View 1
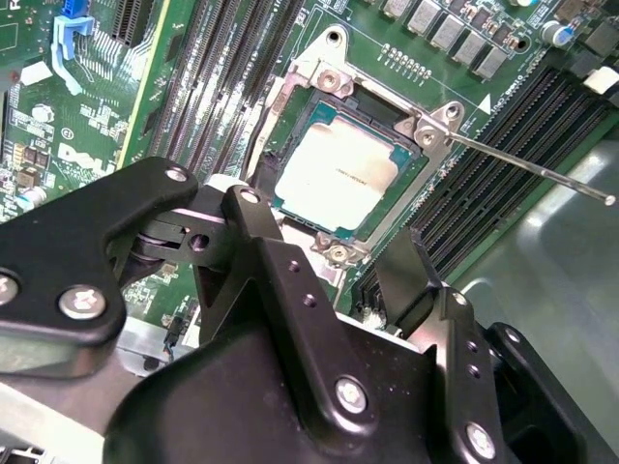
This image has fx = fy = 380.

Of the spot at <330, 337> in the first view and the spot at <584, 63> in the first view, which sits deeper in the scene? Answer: spot at <584, 63> in the first view
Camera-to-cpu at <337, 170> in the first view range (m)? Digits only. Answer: 0.163
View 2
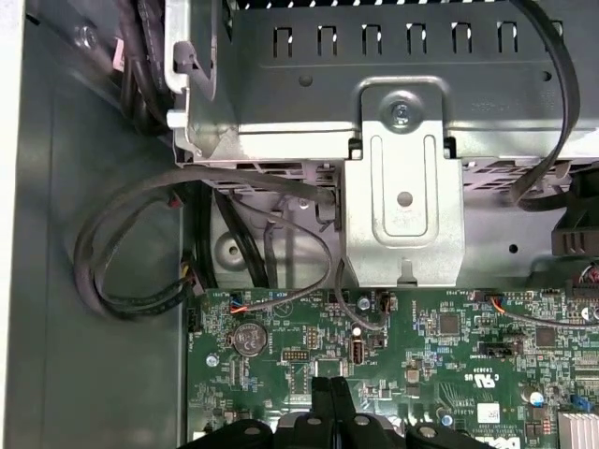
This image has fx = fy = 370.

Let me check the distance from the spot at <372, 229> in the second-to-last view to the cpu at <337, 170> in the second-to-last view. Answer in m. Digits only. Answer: 0.040
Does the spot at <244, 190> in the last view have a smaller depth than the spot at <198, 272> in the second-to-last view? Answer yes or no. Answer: no
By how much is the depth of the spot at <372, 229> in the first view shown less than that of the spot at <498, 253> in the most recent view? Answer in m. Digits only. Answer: 0.053
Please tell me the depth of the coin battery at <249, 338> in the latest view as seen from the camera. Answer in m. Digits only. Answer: 0.225
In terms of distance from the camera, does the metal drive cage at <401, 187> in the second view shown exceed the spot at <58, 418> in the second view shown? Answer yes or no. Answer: yes
